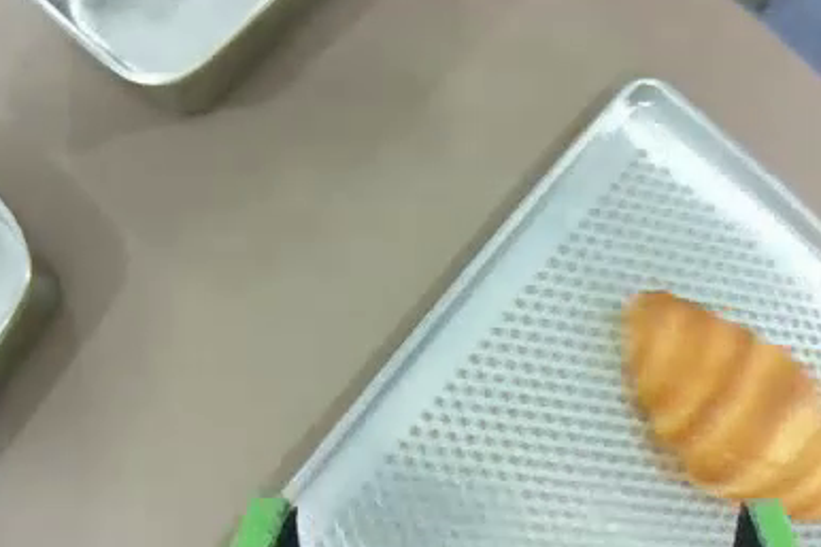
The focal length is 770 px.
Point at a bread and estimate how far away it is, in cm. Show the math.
Pixel: (728, 403)
Edges: (702, 485), (773, 345)
Span in pixels = sqrt((773 - 702)^2 + (485 - 345)^2) = 157 px
Real span ≈ 6.8 cm
Distance = focal length * real span / span in pixels = 770 * 6.8 / 157 = 33.4 cm
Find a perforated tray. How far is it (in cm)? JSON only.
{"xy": [492, 488], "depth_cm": 33.2}
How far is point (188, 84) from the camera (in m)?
0.286
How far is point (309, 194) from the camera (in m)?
0.337
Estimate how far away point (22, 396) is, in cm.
29.7
